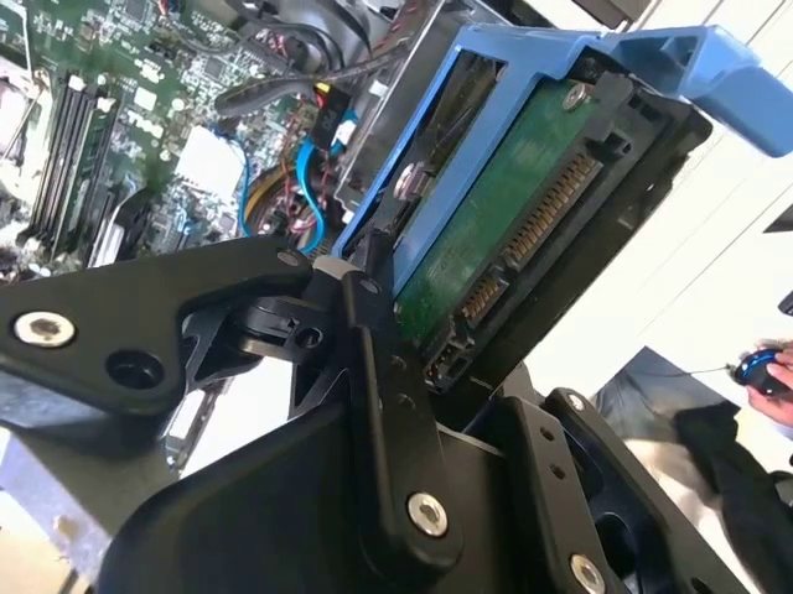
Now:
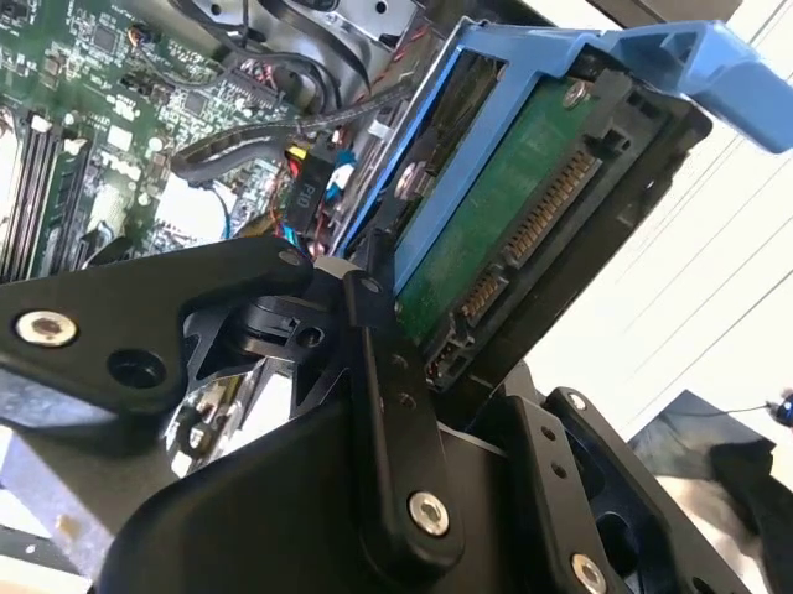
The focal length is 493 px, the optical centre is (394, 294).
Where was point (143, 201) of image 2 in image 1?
[164, 157]
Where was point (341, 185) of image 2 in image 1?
[344, 140]
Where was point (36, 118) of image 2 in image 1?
[73, 77]
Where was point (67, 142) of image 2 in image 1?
[100, 100]
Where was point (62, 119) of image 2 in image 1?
[95, 80]
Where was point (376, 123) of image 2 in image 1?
[376, 83]
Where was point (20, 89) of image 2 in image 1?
[57, 52]
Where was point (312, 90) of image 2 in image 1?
[318, 60]
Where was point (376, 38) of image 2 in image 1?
[377, 10]
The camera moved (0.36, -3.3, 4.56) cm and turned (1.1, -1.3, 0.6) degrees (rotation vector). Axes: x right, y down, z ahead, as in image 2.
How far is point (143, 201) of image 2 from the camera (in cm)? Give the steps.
In image 1: (164, 157)
Lens distortion: small
Without the rotation = (164, 157) rotated by (-1.1, 1.3, -0.6) degrees = (177, 171)
Parallax in x = 177 - 143 = 34 px
Pixels from centre = 177 - 394 = -217 px
Depth = (focal length × move right - pixels from centre × move ahead) / parallax = (493 × 0.36 - (-217) × 4.56) / 34 = (177.48 - (-989.52)) / 34 = 1167 / 34 = 34.3 cm
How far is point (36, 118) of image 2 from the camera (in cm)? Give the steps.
In image 1: (73, 77)
Lens distortion: small
Without the rotation = (73, 77) rotated by (-1.1, 1.3, -0.6) degrees = (89, 94)
Parallax in x = 89 - 36 = 53 px
Pixels from centre = 89 - 394 = -305 px
Depth = (focal length × move right - pixels from centre × move ahead) / parallax = (493 × 0.36 - (-305) × 4.56) / 53 = (177.48 - (-1390.8)) / 53 = 1568.28 / 53 = 29.6 cm
